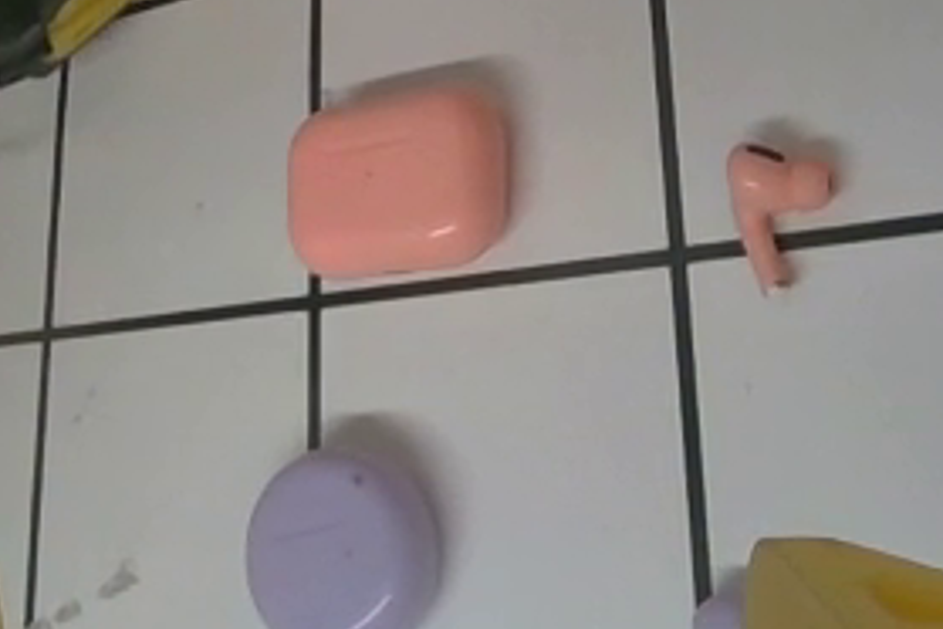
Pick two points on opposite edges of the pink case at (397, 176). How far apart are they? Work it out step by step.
True span ≈ 4.3 cm
Edge pixels: (389, 94), (406, 269)
Span in pixels = sqrt((406 - 389)^2 + (269 - 94)^2) = 176 px
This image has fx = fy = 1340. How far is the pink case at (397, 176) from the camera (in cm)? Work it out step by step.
Distance from the camera = focal length * true span / span in pixels = 1340 * 4.3 / 176 = 32.7 cm
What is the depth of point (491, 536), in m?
0.307
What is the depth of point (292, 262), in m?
0.360
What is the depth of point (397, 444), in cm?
32.7
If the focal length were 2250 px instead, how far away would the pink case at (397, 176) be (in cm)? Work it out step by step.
Distance from the camera = focal length * true span / span in pixels = 2250 * 4.3 / 176 = 55.0 cm
